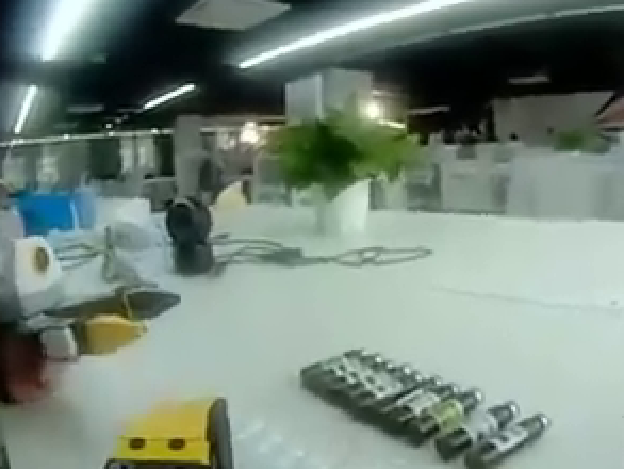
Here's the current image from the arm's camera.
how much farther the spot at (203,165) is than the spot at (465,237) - 505 centimeters
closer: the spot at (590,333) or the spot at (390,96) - the spot at (590,333)
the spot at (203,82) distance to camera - 586 centimeters
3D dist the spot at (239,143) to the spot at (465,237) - 527 centimeters
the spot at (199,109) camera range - 600 centimeters
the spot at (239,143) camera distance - 592 centimeters
